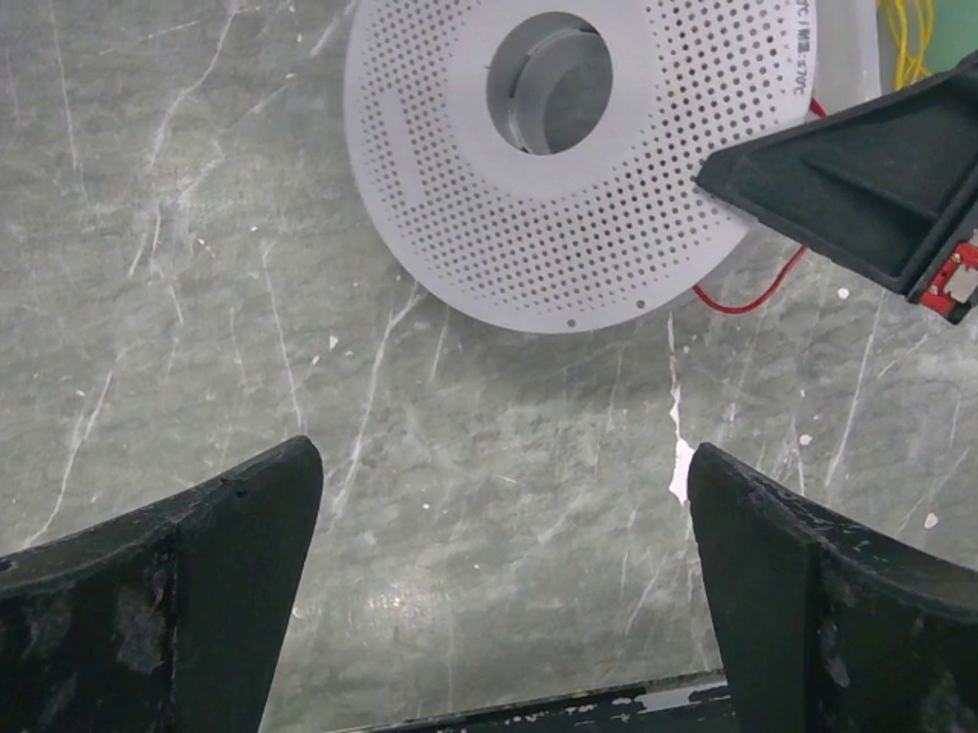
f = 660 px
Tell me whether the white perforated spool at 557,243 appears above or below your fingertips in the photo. above
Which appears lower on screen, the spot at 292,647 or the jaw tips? the spot at 292,647
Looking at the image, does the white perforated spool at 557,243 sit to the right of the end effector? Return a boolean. true
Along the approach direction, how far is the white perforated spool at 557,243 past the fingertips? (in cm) 12.7 cm
